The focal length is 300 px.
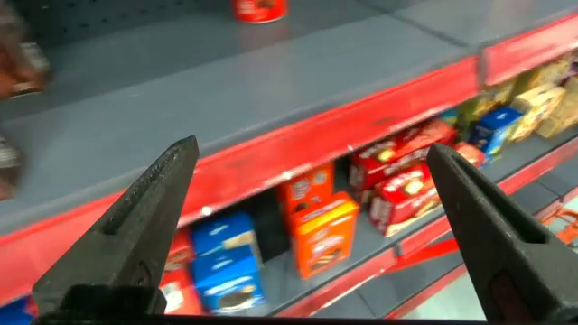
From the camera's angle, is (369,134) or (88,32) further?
(88,32)

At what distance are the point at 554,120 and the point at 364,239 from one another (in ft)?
1.874

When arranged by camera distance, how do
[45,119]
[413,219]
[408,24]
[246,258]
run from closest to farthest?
[45,119]
[408,24]
[246,258]
[413,219]

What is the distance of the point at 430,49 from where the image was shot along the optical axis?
29.9cm

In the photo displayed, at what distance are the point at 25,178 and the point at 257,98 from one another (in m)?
0.183

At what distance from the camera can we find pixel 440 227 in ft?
2.085

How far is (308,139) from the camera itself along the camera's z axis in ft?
0.816

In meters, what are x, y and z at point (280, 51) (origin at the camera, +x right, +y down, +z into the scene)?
(-0.006, -0.125, 0.322)

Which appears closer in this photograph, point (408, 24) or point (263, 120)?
point (263, 120)

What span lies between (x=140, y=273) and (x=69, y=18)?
16.38 inches

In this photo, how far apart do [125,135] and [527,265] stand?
25.9 cm

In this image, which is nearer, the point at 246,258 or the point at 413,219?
the point at 246,258

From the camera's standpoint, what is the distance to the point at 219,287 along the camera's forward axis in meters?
0.445

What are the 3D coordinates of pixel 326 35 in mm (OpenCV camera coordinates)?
(46, -149, 338)

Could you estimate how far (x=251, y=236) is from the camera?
19.68 inches

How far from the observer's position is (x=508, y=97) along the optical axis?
721 mm

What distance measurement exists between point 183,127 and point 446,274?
3.241ft

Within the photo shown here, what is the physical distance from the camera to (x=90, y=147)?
0.775 feet

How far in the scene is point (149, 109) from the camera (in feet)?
0.878

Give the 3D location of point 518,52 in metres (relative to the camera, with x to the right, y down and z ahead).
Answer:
(0.255, -0.125, 0.325)

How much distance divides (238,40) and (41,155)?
22.6cm

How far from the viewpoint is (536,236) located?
0.080 m

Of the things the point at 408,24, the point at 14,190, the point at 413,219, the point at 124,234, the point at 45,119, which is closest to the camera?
the point at 124,234
